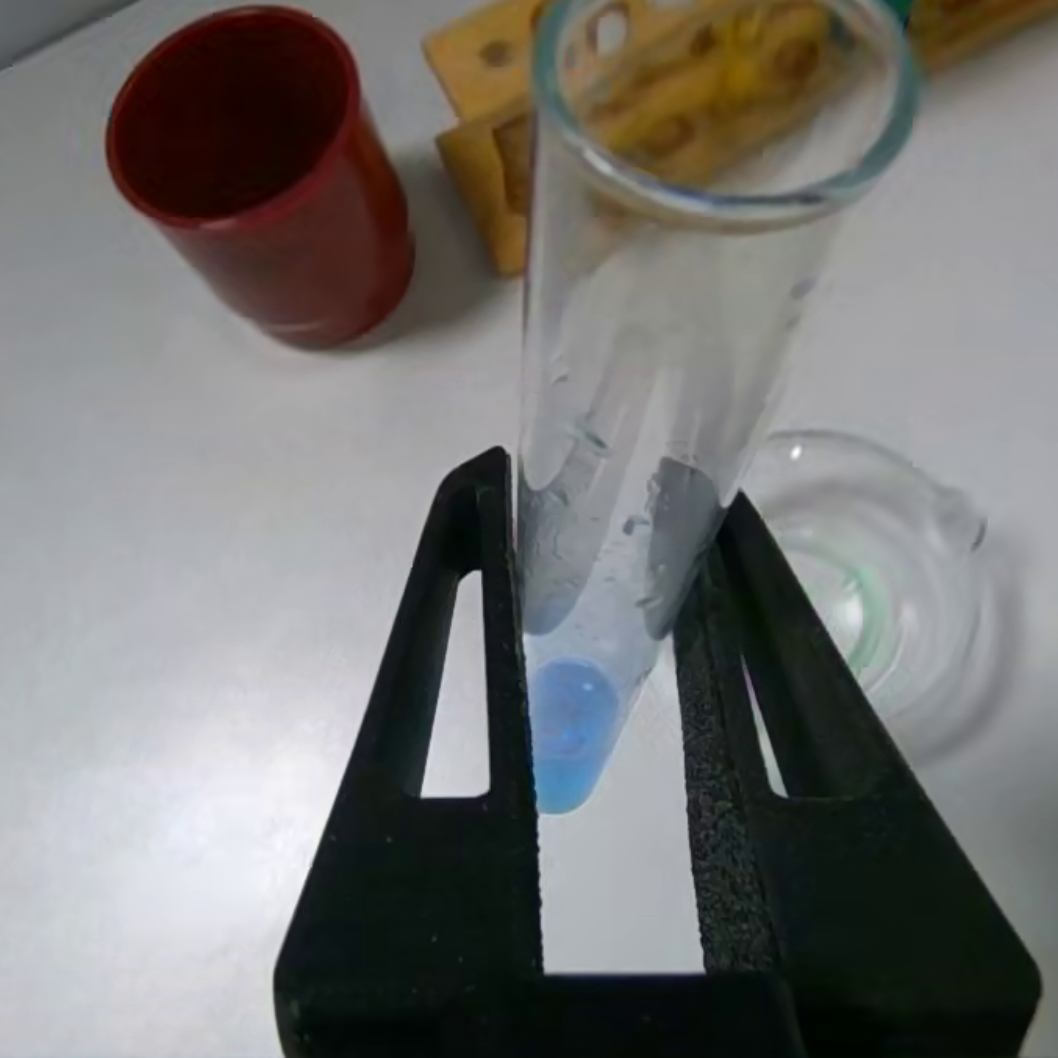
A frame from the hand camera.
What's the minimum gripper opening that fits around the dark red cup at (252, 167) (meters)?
approximately 0.072m

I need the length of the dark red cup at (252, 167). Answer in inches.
approximately 4.4in

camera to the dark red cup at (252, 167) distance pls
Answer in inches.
approximately 14.4in

